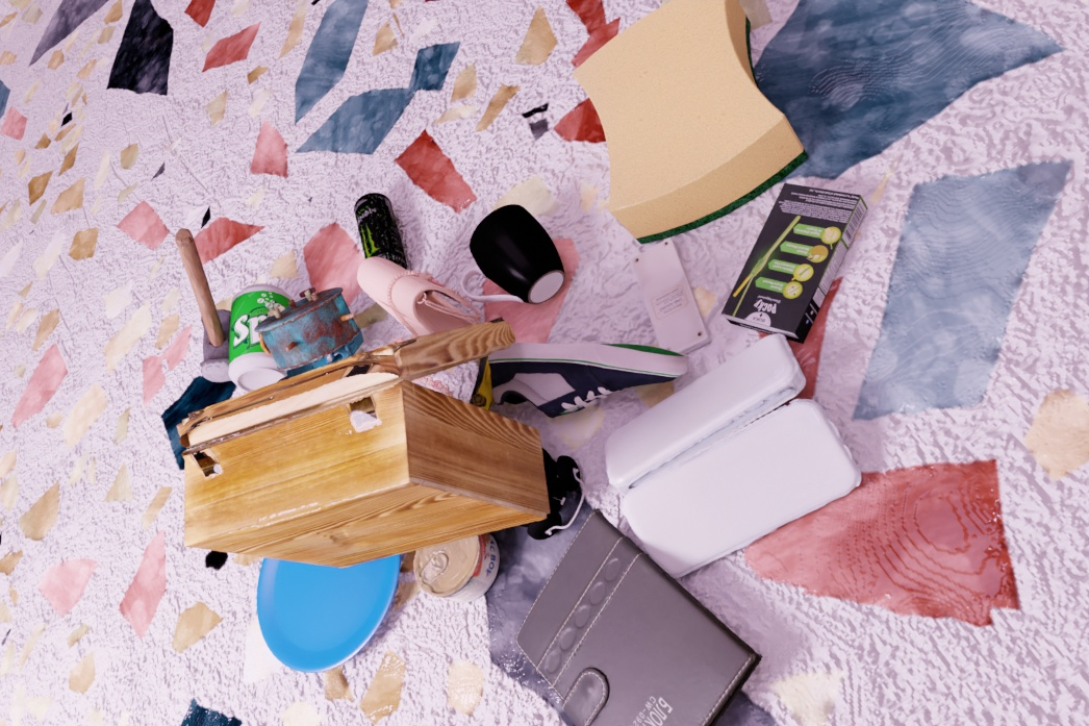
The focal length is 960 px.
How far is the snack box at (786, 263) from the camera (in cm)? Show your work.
Endpoints: (828, 189), (760, 331)
Real span ≈ 15.2 cm
Span in the image = √((828 − 760)² + (331 − 189)²) = 157 px
Distance = focal length × real span ÷ span in the image = 960 × 15.2 ÷ 157 = 92.9 cm
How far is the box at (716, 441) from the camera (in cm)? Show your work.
Endpoints: (624, 517), (821, 407)
Real span ≈ 20.8 cm
Span in the image = √((821 − 624)² + (517 − 407)²) = 226 px
Distance = focal length × real span ÷ span in the image = 960 × 20.8 ÷ 226 = 88.4 cm
